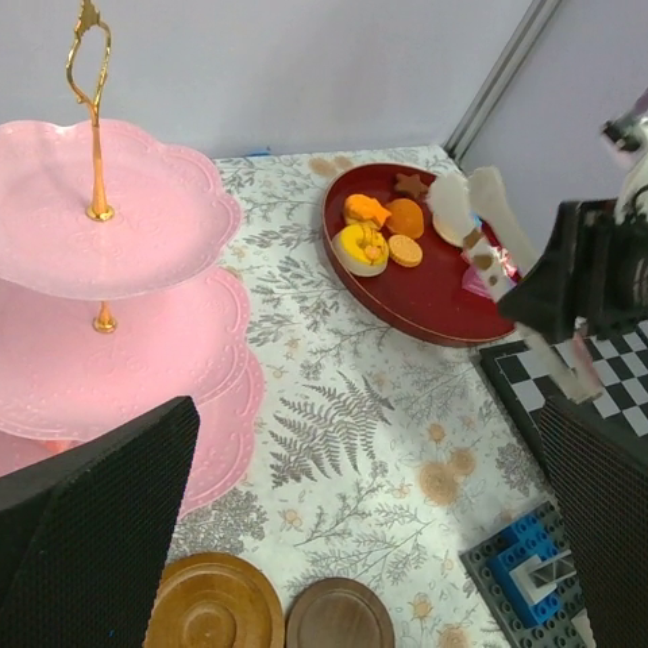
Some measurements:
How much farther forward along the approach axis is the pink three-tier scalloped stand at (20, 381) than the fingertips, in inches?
4.7
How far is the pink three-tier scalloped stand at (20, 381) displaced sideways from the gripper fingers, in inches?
left: 8.5
